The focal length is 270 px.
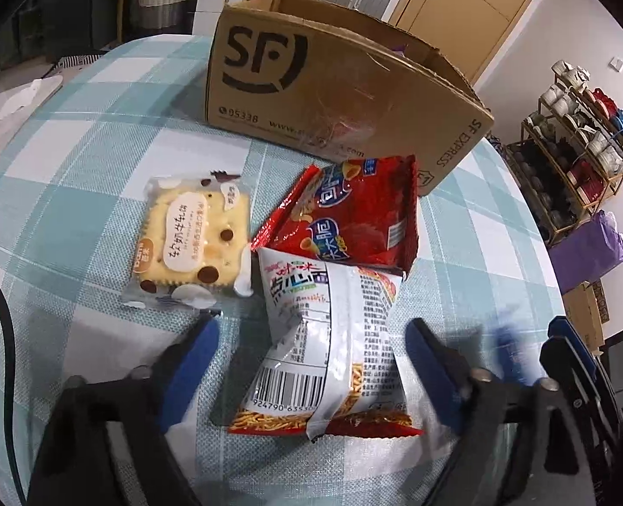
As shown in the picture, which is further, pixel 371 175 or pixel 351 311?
pixel 371 175

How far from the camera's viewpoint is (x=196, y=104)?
0.231m

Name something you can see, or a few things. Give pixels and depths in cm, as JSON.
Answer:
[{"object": "red chip bag", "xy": [353, 213], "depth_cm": 15.2}, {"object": "noodle snack bag", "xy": [325, 356], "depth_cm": 10.5}]

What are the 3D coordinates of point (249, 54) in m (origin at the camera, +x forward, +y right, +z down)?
(0.154, -0.047, -0.147)

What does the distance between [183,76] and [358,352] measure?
350 mm

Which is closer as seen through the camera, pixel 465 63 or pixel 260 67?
pixel 260 67

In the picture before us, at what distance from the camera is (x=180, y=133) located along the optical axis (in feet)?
0.668

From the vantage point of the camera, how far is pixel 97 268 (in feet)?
0.427

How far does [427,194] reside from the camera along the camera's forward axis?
263 millimetres

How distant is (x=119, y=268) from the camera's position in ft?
0.447

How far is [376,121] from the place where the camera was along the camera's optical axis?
19.5 cm

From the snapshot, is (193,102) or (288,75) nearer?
(288,75)

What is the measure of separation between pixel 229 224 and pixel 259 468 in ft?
0.483

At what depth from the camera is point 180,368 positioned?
0.074m

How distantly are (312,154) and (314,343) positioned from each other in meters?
0.183

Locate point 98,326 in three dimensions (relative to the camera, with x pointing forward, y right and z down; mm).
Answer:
(116, -125, 44)

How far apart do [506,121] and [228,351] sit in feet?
10.689

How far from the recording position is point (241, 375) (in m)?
0.134
